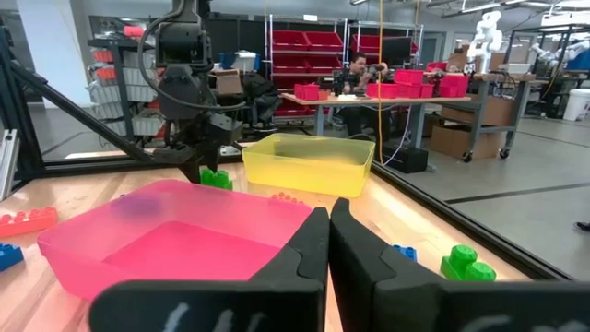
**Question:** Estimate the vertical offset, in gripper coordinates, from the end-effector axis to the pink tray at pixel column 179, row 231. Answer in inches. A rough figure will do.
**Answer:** 7 down

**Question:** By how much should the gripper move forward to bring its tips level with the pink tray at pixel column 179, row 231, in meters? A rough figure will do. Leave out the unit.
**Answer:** 0.28

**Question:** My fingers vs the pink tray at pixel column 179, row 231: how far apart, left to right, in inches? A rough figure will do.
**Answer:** 7 left

